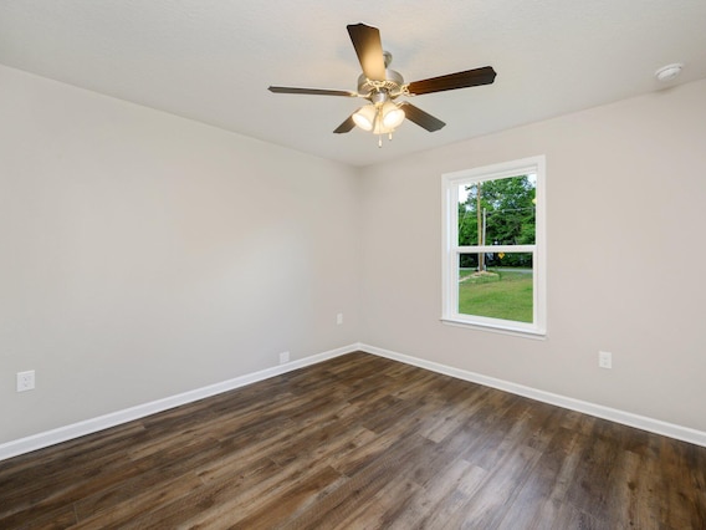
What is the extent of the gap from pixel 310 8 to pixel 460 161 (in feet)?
7.21

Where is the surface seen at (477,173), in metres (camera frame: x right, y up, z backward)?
(1.26, 0.92, -3.22)

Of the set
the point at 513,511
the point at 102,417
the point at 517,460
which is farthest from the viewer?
the point at 102,417

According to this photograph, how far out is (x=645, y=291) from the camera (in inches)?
91.3

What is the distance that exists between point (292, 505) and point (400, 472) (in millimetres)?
642

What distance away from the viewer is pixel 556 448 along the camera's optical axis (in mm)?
2108

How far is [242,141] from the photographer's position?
126 inches

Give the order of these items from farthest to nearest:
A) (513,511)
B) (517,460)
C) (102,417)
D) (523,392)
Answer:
(523,392), (102,417), (517,460), (513,511)

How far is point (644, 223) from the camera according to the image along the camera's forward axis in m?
2.31

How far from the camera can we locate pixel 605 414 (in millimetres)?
2468

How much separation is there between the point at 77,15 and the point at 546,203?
3.33m

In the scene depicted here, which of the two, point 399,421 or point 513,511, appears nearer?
point 513,511

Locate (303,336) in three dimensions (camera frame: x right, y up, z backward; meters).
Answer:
(-0.56, -0.82, -3.76)

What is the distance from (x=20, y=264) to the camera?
2158 mm

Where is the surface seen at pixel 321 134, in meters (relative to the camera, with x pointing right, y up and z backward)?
(-0.30, 1.26, -3.17)

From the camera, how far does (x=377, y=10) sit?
1578 millimetres

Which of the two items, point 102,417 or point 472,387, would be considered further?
point 472,387

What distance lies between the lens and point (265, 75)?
2146 mm

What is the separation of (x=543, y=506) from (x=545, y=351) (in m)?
1.44

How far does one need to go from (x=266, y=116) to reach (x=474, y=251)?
7.83ft

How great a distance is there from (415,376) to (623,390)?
1730 mm

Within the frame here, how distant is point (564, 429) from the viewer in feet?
7.64

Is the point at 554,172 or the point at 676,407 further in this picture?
the point at 554,172
